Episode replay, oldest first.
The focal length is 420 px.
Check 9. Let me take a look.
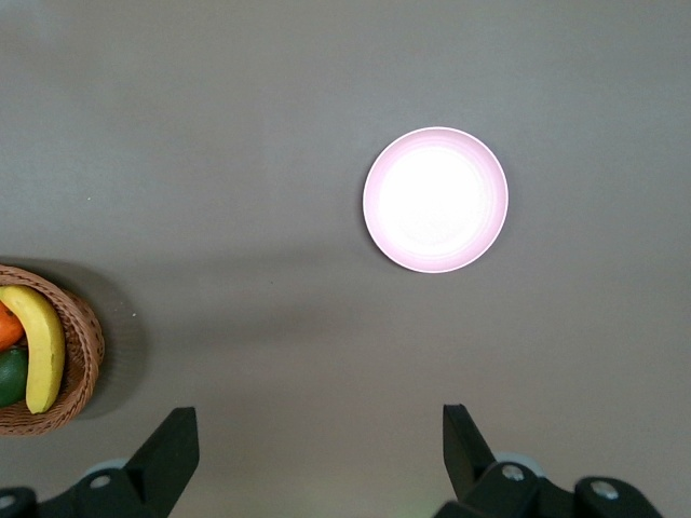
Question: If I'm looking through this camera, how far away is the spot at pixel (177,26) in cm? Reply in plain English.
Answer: From the look of it, the spot at pixel (177,26) is 55.5 centimeters from the camera.

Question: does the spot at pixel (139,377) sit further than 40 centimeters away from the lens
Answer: yes

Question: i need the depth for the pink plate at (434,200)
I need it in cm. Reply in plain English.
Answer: Along the camera's viewing axis, the pink plate at (434,200) is 58.0 centimeters out.

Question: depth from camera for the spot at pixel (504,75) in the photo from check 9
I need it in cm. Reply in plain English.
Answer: Along the camera's viewing axis, the spot at pixel (504,75) in the photo from check 9 is 55.8 centimeters out.

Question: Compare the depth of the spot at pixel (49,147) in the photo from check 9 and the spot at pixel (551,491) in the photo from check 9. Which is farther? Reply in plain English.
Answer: Comparing the spot at pixel (551,491) in the photo from check 9 and the spot at pixel (49,147) in the photo from check 9, the more distant object is the spot at pixel (49,147) in the photo from check 9.

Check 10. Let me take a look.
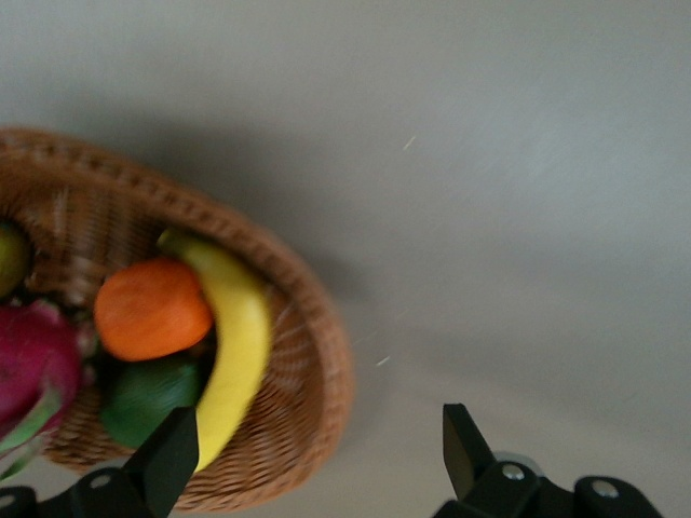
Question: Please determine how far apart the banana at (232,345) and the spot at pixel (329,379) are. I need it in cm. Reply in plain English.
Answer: As the crow flies, the banana at (232,345) to the spot at pixel (329,379) is 7.2 centimeters.

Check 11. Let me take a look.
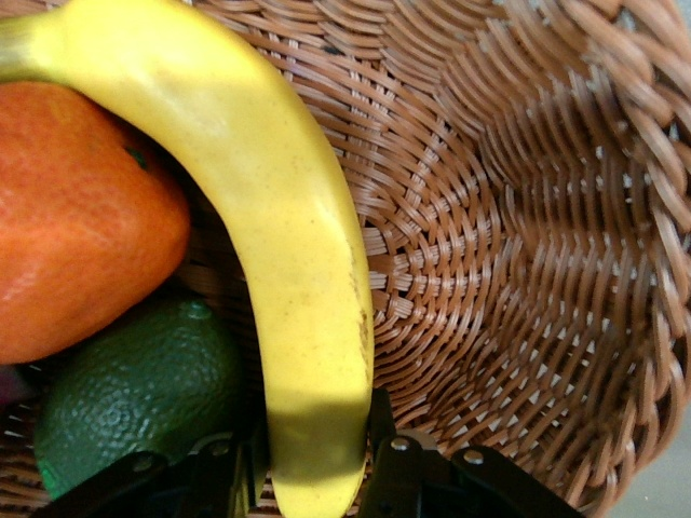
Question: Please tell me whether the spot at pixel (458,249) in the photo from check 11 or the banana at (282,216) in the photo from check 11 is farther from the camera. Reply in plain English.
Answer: Between the spot at pixel (458,249) in the photo from check 11 and the banana at (282,216) in the photo from check 11, the greater distance from the camera belongs to the spot at pixel (458,249) in the photo from check 11.

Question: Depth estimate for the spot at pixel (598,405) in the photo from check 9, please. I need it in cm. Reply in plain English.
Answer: The distance from the camera to the spot at pixel (598,405) in the photo from check 9 is 63.3 centimeters.

